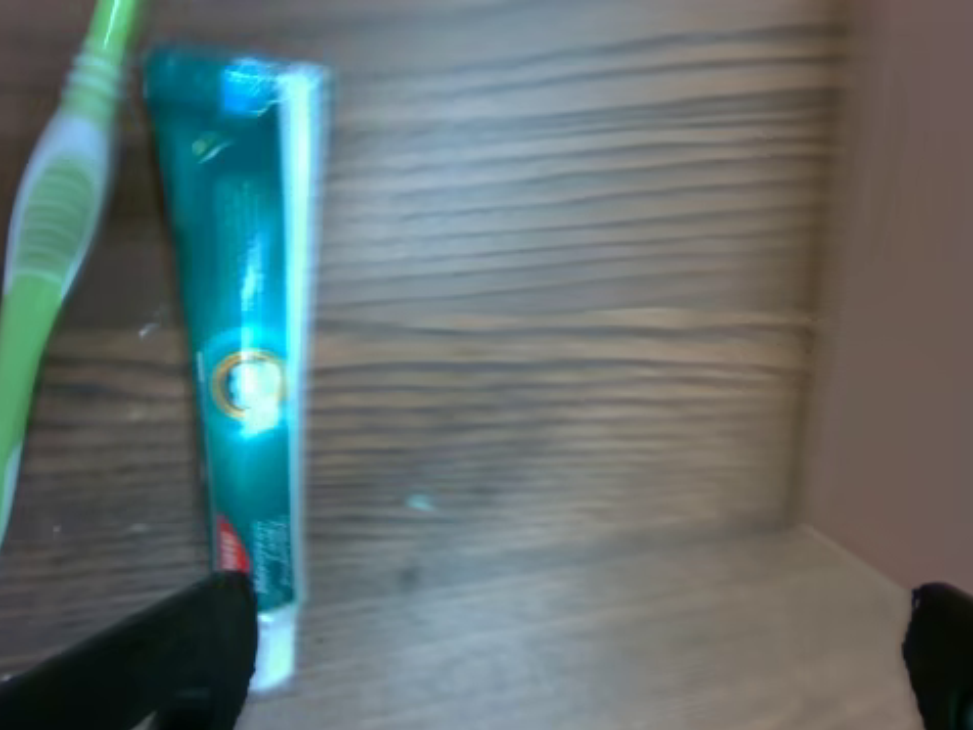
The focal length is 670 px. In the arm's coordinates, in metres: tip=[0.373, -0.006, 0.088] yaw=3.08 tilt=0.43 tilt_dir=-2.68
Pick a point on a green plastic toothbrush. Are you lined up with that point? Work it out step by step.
Green plastic toothbrush: pixel (68, 170)
Going straight down, the gripper lands at: (452, 410)
Offset right in the image ≈ -0.077 m
Offset up in the image ≈ 0.061 m
Image right, in the arm's axes = (cos(yaw), sin(yaw)) = (cos(3.08), sin(3.08)) = (-0.998, 0.062)
Image up, in the arm's axes = (-sin(yaw), cos(yaw)) = (-0.062, -0.998)
Move = offset right × image right + offset up × image up = -0.077 × (-0.998, 0.062) + 0.061 × (-0.062, -0.998) = (0.073, -0.066) m
Goal = tip + move = (0.373, -0.006) + (0.073, -0.066) = (0.446, -0.072) m
Length of the move = √(0.073² + (-0.066)²) = 0.098 m
Lined up (within 0.02 m)? 0.098 ≥ 0.02, so no
